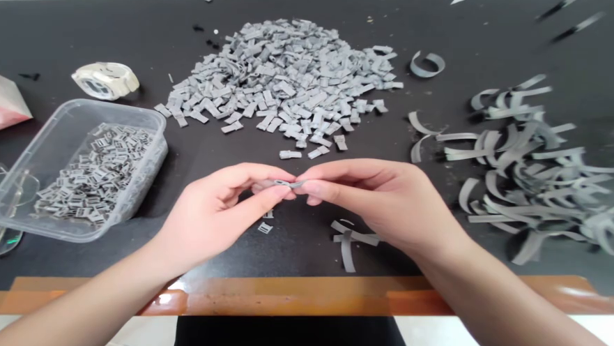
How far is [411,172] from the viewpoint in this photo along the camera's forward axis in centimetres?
16.8

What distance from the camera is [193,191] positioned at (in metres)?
0.137

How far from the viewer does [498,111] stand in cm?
33.6

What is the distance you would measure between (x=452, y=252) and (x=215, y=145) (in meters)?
0.254

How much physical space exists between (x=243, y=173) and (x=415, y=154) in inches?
8.85

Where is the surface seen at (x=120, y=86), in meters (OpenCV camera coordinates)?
(-0.229, -0.143, 0.231)

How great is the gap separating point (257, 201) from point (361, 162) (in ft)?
0.271

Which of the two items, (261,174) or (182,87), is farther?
(182,87)

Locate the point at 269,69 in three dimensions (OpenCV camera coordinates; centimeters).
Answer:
(-5.0, -17.6, 28.2)

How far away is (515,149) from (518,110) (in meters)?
0.071

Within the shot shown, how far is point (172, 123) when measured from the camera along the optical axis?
0.255 m

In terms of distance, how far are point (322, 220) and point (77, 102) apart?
0.300 metres

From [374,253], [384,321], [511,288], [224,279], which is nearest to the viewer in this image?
[511,288]

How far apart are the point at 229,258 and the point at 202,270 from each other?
3.1cm

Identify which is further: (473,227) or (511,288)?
(473,227)

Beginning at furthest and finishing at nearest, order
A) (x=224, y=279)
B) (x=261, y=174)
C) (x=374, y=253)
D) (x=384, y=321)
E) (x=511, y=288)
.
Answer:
(x=384, y=321), (x=374, y=253), (x=224, y=279), (x=511, y=288), (x=261, y=174)

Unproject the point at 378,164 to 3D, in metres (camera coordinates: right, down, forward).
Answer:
(0.048, -0.008, 0.168)

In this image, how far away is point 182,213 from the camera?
0.134 metres

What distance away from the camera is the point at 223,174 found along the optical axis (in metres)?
0.147

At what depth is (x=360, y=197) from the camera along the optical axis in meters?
0.160

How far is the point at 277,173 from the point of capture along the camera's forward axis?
6.50 inches

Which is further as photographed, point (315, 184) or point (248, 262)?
point (248, 262)

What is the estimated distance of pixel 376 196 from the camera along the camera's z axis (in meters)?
0.160
